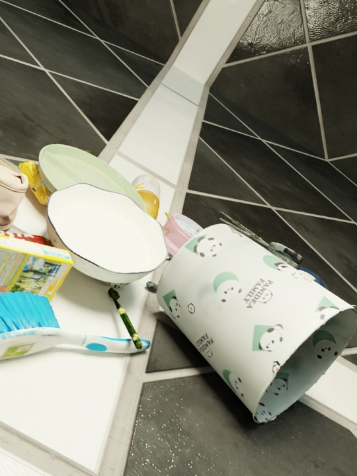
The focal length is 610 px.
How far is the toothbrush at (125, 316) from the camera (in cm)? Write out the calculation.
Edge pixels: (110, 287), (141, 349)
Actual size across the view ≈ 10.6 cm
Apparent size = √((141 - 110)² + (349 - 287)²) = 69 px
Depth = focal length × actual size / apparent size = 610 × 10.6 / 69 = 93.7 cm
